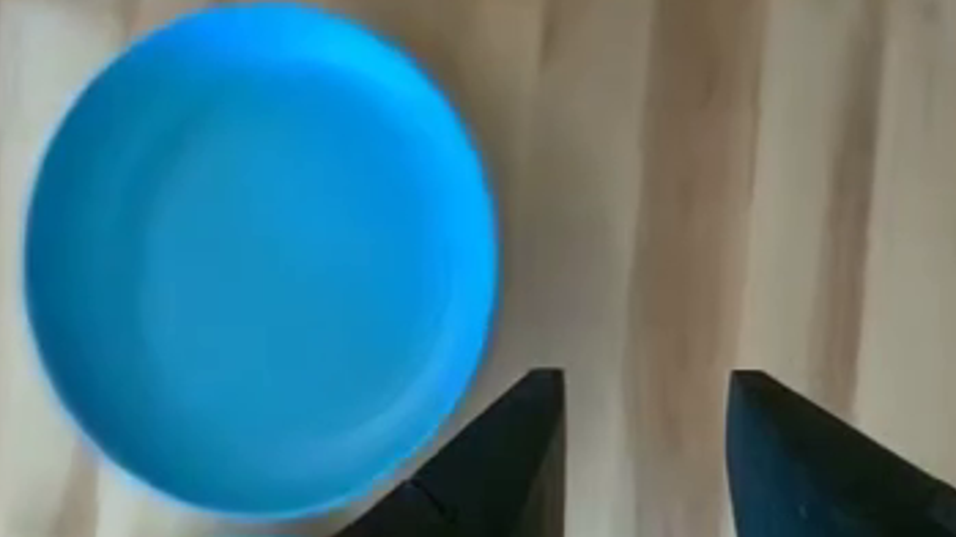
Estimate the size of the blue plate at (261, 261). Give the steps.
Real size: about 19.8 cm
Edges: (260, 4), (260, 516)
Size in the image = 516 - 4 = 512 px
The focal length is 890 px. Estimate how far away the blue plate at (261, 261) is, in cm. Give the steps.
Distance = focal length * real size / size in the image = 890 * 19.8 / 512 = 34.4 cm
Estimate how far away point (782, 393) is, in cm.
9.9
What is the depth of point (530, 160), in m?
0.355
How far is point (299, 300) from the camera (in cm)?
36.6
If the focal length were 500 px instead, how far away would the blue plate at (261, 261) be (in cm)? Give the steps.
Distance = focal length * real size / size in the image = 500 * 19.8 / 512 = 19.3 cm
